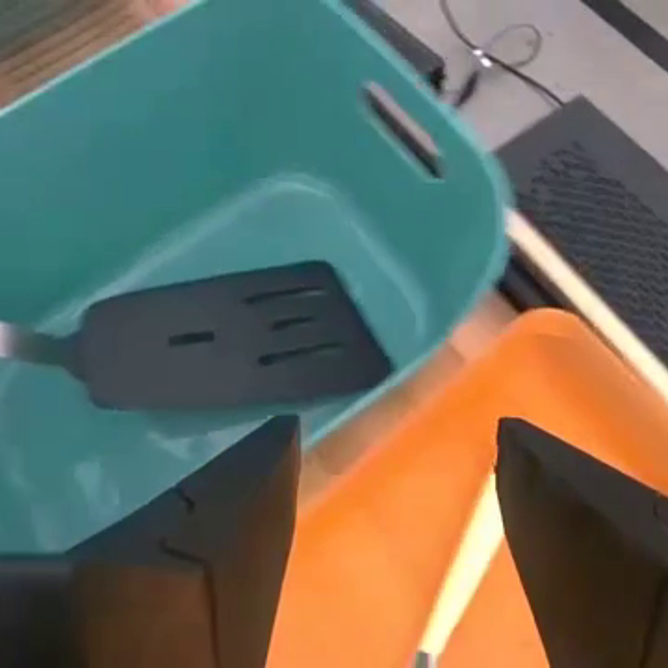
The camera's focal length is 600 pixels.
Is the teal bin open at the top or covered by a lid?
Open at the top

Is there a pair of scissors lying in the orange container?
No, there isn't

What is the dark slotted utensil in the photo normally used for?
Flipping or turning food

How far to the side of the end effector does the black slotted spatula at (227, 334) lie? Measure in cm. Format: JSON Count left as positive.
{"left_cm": 7}

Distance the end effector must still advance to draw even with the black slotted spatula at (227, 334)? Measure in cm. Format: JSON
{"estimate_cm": 19}

